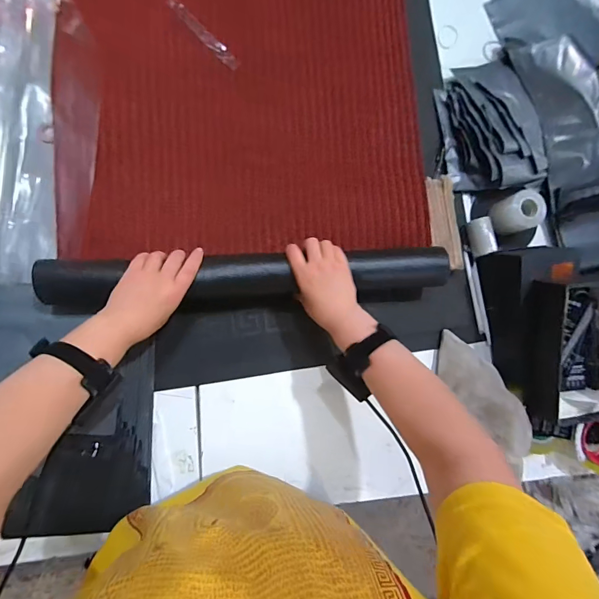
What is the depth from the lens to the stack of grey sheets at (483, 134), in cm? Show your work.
Edge pixels: (483, 64), (503, 190)
Actual size across the view ~ 23.5 cm
Apparent size = sqrt((503 - 483)**2 + (190 - 64)**2) = 128 px
Focal length ~ 360 px
Depth = focal length * actual size / apparent size = 360 * 23.5 / 128 = 66.1 cm
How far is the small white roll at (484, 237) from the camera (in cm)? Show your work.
Edge pixels: (476, 218), (486, 255)
Actual size across the view ~ 6.8 cm
Apparent size = sqrt((486 - 476)**2 + (255 - 218)**2) = 38 px
Depth = focal length * actual size / apparent size = 360 * 6.8 / 38 = 64.4 cm
